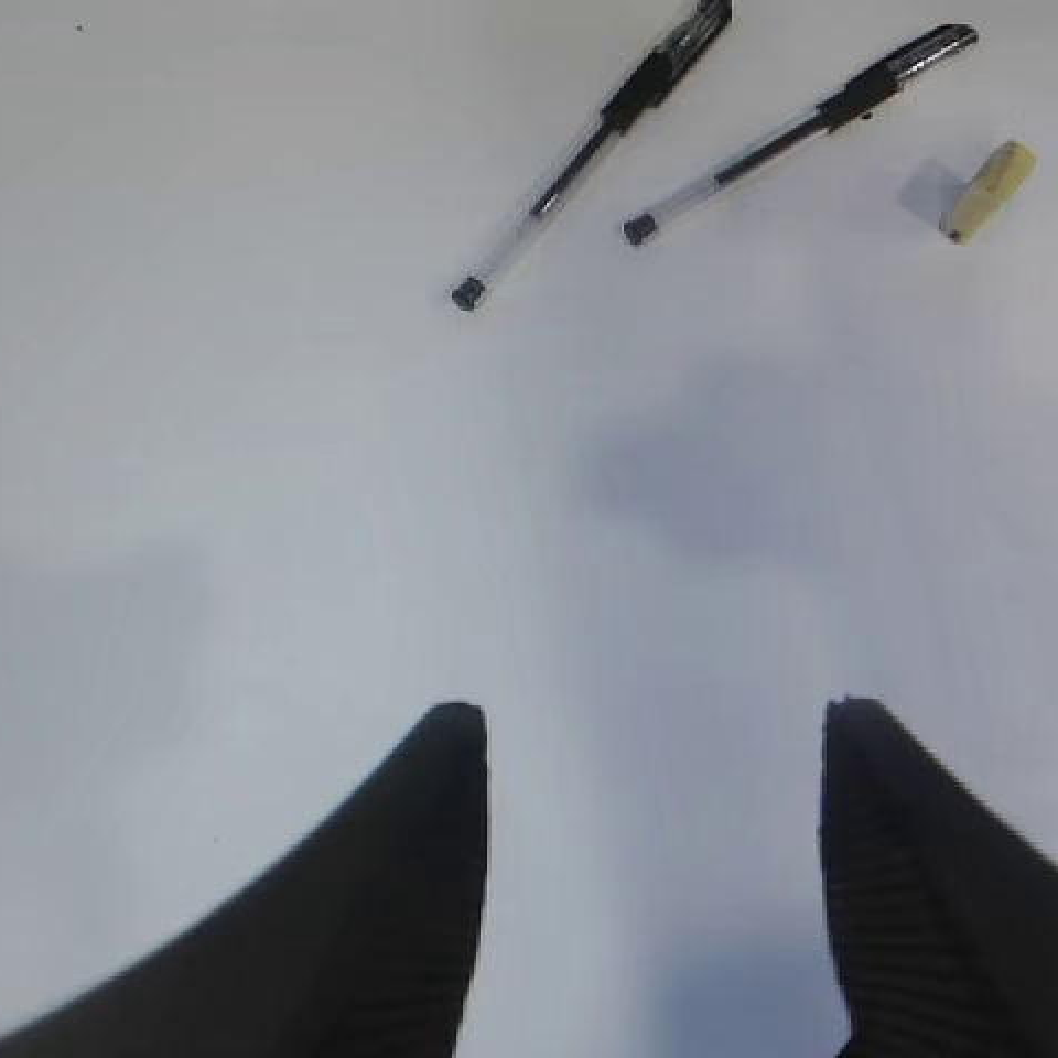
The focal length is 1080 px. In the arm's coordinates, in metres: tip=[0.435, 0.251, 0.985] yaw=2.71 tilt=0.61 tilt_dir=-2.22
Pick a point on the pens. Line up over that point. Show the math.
Pens: at (596, 155)
Spot straight below the gripper: (542, 750)
Gap right in the picture ≈ 0.012 m
Gap up in the picture ≈ 0.198 m
Picture right, in the arm's axes = (cos(yaw), sin(yaw)) = (cos(2.71), sin(2.71)) = (-0.908, 0.418)
Picture up, in the arm's axes = (-sin(yaw), cos(yaw)) = (-0.418, -0.908)
Move = gap right × picture right + gap up × picture up = 0.012 × (-0.908, 0.418) + 0.198 × (-0.418, -0.908) = (-0.094, -0.175) m
Target = tip + move = (0.435, 0.251) + (-0.094, -0.175) = (0.341, 0.076) m
Distance to move = √((-0.094)² + (-0.175)²) = 0.199 m
Lined up before moving (within 0.02 m)? 0.199 ≥ 0.02, so no
